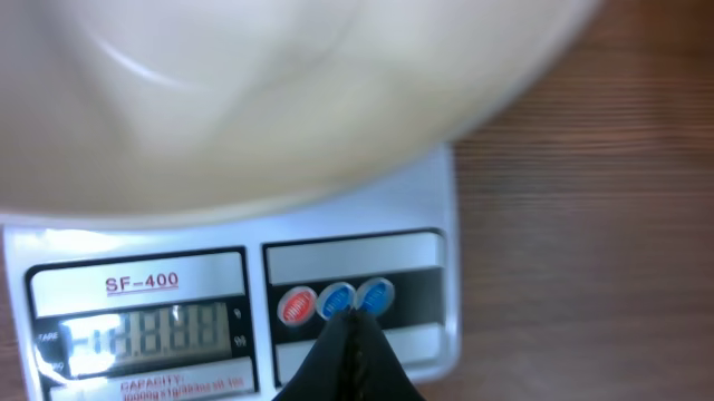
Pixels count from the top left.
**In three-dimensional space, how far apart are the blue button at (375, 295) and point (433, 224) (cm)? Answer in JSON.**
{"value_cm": 3.5}

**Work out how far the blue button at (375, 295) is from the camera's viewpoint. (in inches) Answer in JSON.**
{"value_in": 5.3}

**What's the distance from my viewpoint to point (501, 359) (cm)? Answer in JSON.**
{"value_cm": 16.7}

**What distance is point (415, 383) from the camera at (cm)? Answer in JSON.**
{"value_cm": 15.8}

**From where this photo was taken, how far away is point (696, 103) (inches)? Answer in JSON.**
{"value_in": 7.4}

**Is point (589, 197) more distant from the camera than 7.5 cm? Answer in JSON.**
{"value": true}

